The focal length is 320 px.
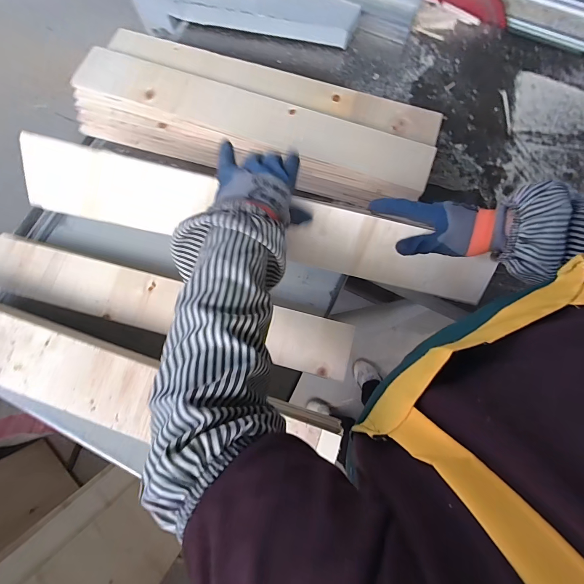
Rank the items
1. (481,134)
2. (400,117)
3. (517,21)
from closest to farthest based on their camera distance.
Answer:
(400,117) < (481,134) < (517,21)

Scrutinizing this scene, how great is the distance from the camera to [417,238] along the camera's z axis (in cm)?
44.7

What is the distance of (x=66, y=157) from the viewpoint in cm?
42.6

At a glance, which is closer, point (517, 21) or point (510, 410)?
point (510, 410)

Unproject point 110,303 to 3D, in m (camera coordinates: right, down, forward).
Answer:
(-0.306, 0.019, 0.548)

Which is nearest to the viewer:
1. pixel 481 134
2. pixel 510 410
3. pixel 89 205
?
pixel 510 410

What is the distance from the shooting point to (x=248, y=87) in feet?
1.978

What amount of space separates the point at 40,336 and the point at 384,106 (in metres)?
0.688

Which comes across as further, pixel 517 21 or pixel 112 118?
pixel 517 21

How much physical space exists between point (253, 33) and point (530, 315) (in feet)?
2.673

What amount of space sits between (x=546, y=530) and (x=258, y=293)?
242mm

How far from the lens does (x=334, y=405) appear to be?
127.4cm

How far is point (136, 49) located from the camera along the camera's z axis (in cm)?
63.5

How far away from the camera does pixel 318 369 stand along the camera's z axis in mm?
521

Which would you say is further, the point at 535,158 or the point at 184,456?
the point at 535,158

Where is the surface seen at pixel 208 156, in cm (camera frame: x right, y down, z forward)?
(-16.5, -26.6, 63.7)

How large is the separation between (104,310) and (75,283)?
0.235ft

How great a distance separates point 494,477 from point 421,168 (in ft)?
1.659

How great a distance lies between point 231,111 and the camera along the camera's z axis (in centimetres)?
58.0

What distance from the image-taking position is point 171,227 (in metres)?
0.470

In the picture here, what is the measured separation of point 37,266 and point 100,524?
2.944 ft

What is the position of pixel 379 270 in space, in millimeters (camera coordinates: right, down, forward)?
(128, -32, 474)

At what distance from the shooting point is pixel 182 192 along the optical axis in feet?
1.458
